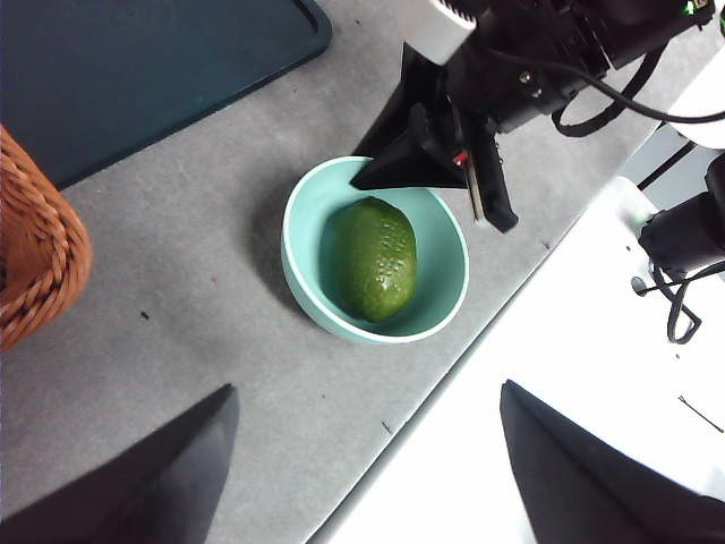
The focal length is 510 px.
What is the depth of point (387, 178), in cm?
32.2
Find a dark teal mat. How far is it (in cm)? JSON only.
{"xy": [148, 58], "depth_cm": 34.2}
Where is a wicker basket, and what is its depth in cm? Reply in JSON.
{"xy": [34, 251], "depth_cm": 23.4}
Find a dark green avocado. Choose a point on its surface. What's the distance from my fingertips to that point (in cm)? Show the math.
Where the fingertips would meet: pixel (375, 396), depth ≈ 12.3 cm
Dark green avocado: pixel (374, 258), depth ≈ 31.2 cm
Forward = object depth - fingertip depth = 31.2 - 12.3 = 18.9 cm
Right of the fingertips ≈ 0.1 cm
Down from the fingertips ≈ -3.8 cm
Straight-line distance = √(forward² + right² + down²) = √(18.9² + 0.1² + (-3.8)²) = 19.3 cm
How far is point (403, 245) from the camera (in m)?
0.321
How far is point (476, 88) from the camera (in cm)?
27.7
